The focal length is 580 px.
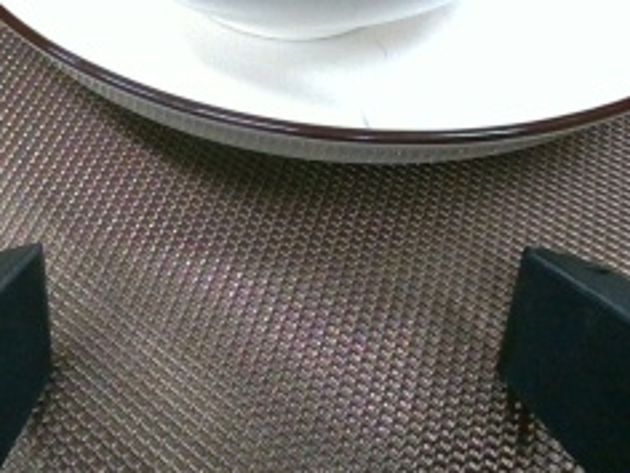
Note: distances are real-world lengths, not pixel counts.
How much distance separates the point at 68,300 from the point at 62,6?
0.07m

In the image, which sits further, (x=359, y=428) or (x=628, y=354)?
(x=359, y=428)

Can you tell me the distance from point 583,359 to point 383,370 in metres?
0.04

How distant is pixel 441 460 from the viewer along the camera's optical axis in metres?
0.10

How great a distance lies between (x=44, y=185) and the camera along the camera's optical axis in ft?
0.38

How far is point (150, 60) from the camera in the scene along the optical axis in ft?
0.41

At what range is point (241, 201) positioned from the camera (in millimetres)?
120

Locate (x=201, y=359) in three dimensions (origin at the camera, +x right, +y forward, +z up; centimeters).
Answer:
(-2.1, 10.3, -2.2)

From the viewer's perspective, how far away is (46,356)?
8.6 cm

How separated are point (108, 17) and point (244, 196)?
0.170ft

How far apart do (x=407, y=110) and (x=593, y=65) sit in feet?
0.13

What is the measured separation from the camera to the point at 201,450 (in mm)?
96

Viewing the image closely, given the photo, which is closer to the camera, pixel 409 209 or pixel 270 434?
pixel 270 434

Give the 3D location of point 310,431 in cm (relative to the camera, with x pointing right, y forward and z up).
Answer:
(-0.1, 10.0, -3.4)

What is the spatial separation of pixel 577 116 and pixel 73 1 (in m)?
0.10

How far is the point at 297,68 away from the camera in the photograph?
133 mm

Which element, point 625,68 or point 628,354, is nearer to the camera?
point 628,354

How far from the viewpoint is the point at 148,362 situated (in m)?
0.10

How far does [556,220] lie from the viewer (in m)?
0.13

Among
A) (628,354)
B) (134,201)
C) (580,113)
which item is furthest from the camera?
(134,201)

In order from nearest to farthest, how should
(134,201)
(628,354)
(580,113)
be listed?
1. (628,354)
2. (580,113)
3. (134,201)

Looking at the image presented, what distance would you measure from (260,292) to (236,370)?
0.052ft

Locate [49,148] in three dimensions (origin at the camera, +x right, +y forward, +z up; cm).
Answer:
(-5.8, 12.0, 1.9)
